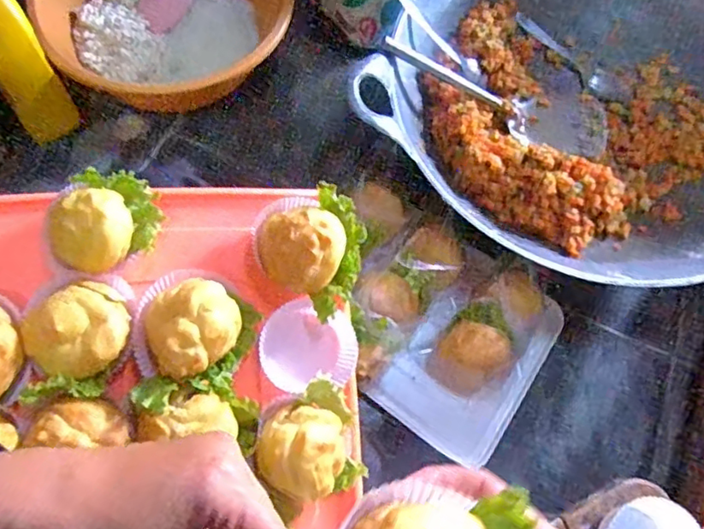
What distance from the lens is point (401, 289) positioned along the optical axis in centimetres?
56.1

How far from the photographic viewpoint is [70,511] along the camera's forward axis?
0.832 ft

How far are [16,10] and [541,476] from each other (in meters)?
0.66

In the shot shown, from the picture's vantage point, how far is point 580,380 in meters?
0.64

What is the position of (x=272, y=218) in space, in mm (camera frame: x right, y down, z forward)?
(-61, -35, 441)

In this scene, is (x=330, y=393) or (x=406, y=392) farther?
(x=406, y=392)

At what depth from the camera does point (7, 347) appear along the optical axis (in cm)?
36.9

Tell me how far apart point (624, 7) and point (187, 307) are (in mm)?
645

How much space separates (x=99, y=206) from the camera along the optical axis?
387mm

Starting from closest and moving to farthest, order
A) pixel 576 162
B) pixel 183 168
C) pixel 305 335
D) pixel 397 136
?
pixel 305 335
pixel 397 136
pixel 576 162
pixel 183 168

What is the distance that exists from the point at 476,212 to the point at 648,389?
9.71 inches

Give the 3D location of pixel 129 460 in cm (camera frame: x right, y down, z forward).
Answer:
(-10.2, 8.9, 27.0)

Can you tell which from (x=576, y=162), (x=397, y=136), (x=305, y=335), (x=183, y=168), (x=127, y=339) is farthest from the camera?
(x=183, y=168)

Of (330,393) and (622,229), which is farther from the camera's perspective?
(622,229)

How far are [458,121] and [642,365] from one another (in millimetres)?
313

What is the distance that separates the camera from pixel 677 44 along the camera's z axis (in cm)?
70.2

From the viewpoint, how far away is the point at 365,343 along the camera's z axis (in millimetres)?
538

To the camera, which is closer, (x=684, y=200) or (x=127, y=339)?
(x=127, y=339)

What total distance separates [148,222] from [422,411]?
32.6 centimetres

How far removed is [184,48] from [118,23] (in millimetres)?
82

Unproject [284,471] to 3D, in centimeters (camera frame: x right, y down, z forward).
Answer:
(-4.6, 13.4, 40.0)

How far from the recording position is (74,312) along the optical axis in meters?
0.39

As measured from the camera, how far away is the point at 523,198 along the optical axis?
620 mm
